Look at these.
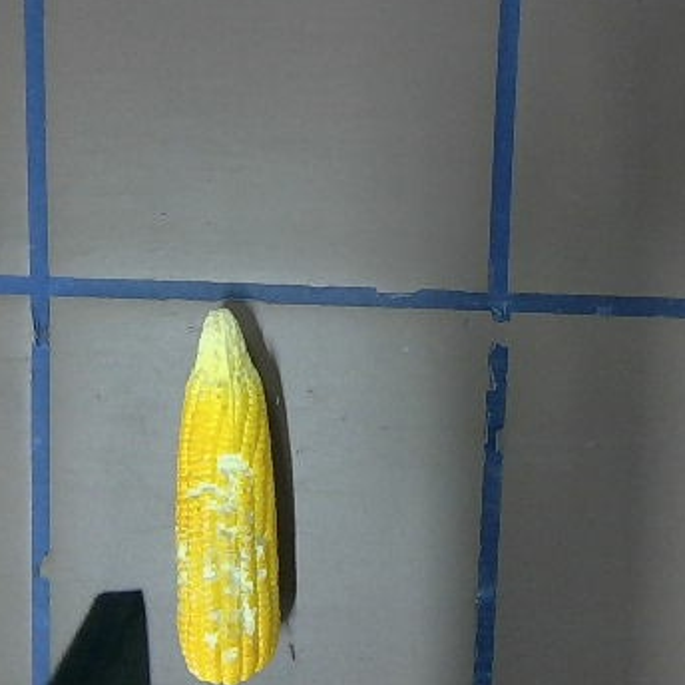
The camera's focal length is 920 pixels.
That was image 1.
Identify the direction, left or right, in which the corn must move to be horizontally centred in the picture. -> right
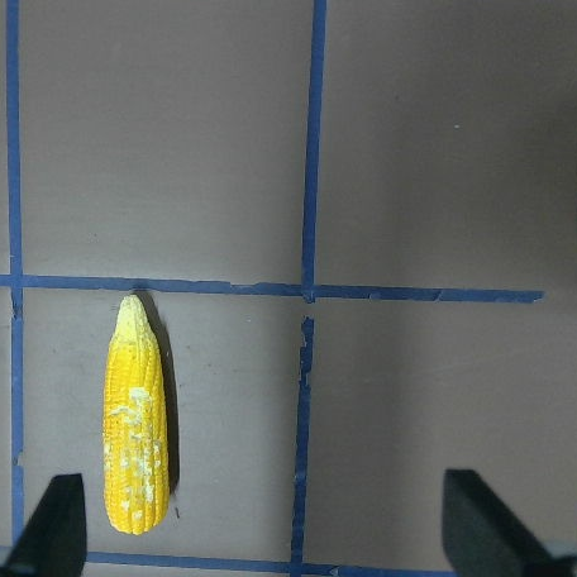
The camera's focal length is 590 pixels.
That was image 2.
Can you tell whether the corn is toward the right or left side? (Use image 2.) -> left
